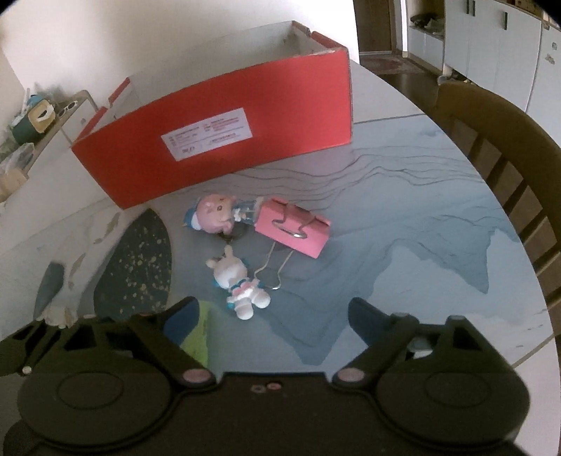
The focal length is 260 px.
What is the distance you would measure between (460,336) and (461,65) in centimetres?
250.0

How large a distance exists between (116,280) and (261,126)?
207 mm

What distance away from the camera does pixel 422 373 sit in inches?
2.04

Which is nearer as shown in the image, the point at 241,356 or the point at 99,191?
the point at 241,356

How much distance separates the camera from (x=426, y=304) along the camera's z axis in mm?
155

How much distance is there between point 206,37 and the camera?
33.53 inches

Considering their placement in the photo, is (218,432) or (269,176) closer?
(218,432)

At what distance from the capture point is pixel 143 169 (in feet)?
0.79

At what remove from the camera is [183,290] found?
20.4 cm

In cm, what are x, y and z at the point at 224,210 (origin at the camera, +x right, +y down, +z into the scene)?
(-3.9, -2.2, 20.6)

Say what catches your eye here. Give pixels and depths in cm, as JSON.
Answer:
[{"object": "rounded white bunny figurine", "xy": [238, 284], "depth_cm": 18.0}, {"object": "smooth pink-faced figurine", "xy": [217, 214], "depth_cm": 20.6}, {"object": "pink binder clip", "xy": [294, 231], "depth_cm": 18.2}, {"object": "open red cardboard box", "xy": [280, 105], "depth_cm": 21.1}]

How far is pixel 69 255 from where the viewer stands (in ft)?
0.89

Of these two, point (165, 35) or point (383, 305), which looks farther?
point (165, 35)

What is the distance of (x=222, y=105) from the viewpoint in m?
0.20

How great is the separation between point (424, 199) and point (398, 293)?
3.71 inches

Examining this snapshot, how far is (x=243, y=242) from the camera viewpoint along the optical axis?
0.712 ft

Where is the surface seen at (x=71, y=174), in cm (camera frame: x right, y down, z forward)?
(-42.6, -13.5, 41.6)

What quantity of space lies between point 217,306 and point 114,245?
158 mm
